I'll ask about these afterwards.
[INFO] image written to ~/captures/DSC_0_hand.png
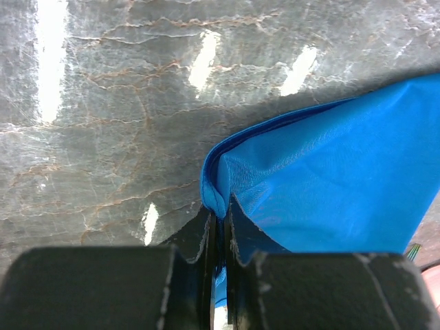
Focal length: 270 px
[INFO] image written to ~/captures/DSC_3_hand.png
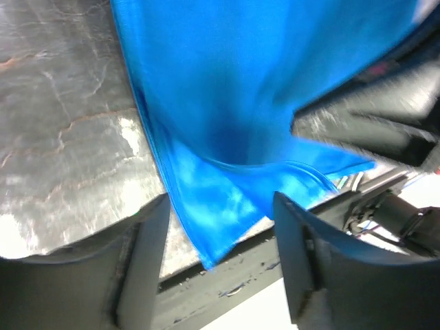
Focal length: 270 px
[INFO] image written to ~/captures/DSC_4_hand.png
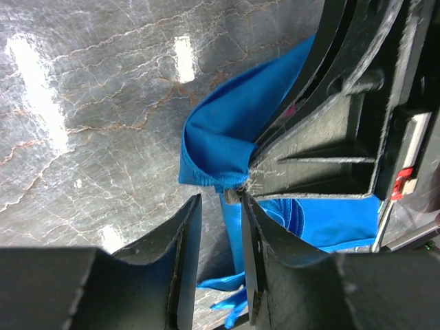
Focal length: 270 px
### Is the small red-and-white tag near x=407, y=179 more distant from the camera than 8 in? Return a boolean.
False

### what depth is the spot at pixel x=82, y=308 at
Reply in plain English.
Its depth is about 1.2 in.

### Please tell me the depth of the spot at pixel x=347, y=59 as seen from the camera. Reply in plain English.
I'd estimate 4.6 in.

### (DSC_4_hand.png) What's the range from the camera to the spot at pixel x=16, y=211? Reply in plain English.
It's about 6.8 in away.

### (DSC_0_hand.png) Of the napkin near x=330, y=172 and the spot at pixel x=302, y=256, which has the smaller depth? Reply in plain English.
Closer: the spot at pixel x=302, y=256

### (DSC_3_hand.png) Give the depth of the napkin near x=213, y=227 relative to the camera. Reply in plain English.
I'd estimate 9.4 in.

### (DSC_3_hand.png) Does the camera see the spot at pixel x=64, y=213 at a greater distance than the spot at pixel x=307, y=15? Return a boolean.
False

